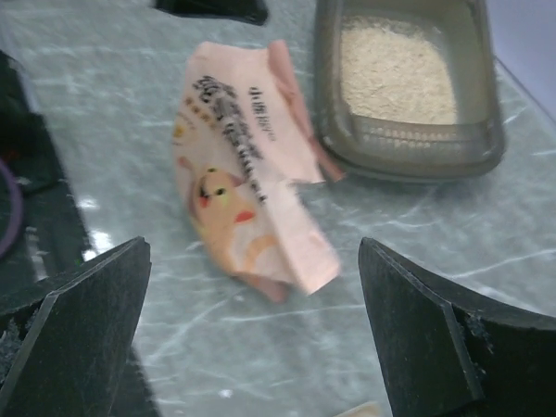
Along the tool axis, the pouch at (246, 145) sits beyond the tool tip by 17.4 cm.
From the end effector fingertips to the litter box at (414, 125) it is 40.8 cm.
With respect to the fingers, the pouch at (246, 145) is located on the left.
